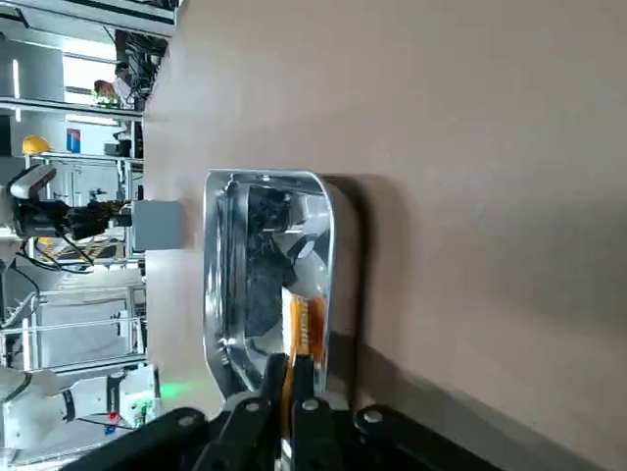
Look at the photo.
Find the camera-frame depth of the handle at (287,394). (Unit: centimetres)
12.4 centimetres

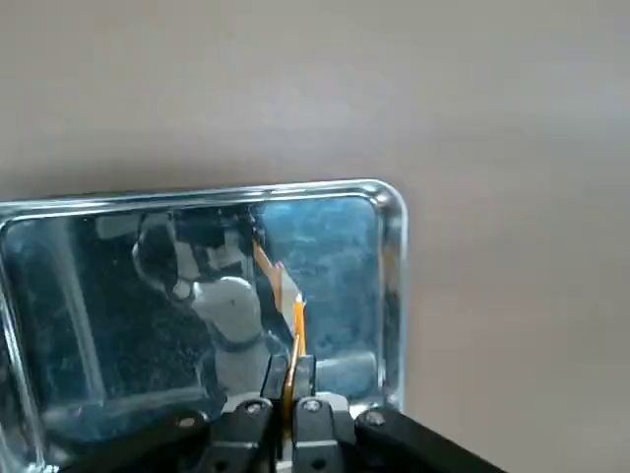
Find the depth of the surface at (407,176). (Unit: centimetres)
27.8 centimetres

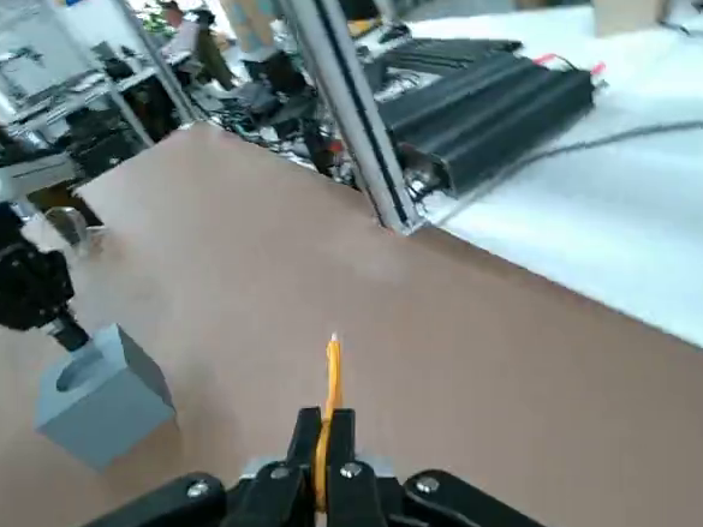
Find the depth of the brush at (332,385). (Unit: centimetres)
17.6 centimetres

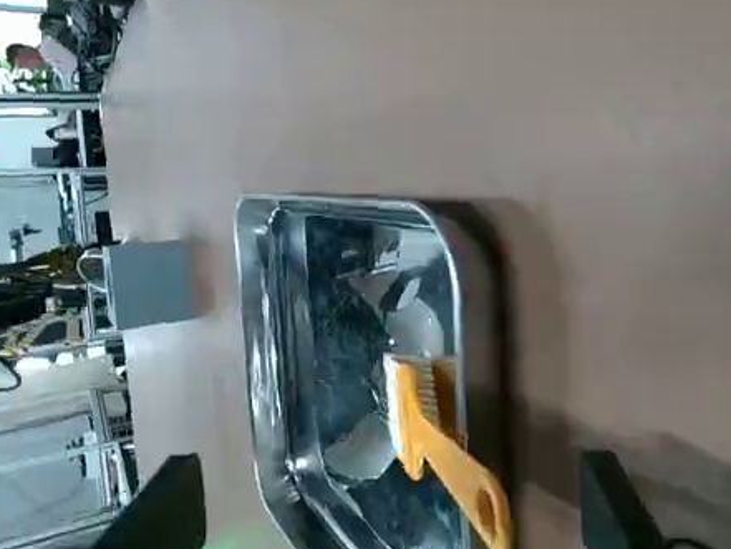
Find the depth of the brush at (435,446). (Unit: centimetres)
21.5 centimetres

